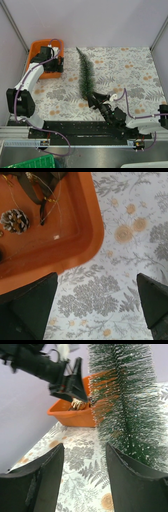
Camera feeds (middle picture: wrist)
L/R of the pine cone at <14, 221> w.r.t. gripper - left
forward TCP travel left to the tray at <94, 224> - 2.8 inches
